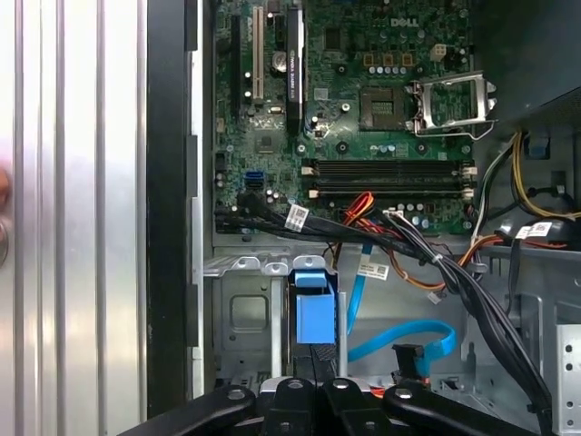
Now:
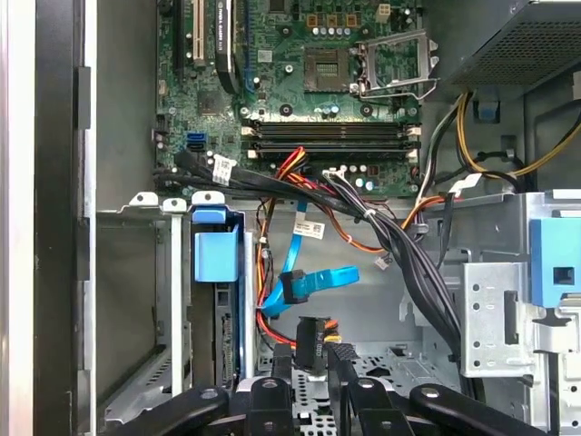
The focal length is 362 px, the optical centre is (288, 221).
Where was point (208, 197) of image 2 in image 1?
[309, 261]
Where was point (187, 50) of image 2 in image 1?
[245, 88]
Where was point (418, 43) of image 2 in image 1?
[475, 83]
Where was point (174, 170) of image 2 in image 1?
[234, 208]
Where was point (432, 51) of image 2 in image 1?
[490, 93]
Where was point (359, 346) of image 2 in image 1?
hidden
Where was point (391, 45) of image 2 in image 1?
[446, 84]
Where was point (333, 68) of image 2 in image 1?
[388, 106]
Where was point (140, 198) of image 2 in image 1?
[242, 262]
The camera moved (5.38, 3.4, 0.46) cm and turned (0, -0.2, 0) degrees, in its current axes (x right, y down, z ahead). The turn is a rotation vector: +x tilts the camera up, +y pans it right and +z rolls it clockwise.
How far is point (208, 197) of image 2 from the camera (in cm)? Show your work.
Same point in image 1: (309, 261)
Lens distortion: small
With the camera's turn undone = (309, 261) rotated by (0, 0.2, 0) degrees = (310, 261)
Disparity in x = 310 − 208 = 102 px
Pixels from centre = 310 − 288 = 22 px
Depth = (focal length × move right − pixels from centre × move ahead) / disparity = (362 × 5.38 − 22 × 0.46) / 102 = (1947.56 − 10.12) / 102 = 1937.44 / 102 = 19.0 cm
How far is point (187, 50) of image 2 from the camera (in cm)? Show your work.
Same point in image 1: (245, 88)
Lens distortion: small
With the camera's turn undone = (245, 88) rotated by (0, 0.2, 0) degrees = (246, 88)
Disparity in x = 246 − 187 = 59 px
Pixels from centre = 246 − 288 = -42 px
Depth = (focal length × move right − pixels from centre × move ahead) / disparity = (362 × 5.38 − (-42) × 0.46) / 59 = (1947.56 − (-19.32)) / 59 = 1966.88 / 59 = 33.3 cm
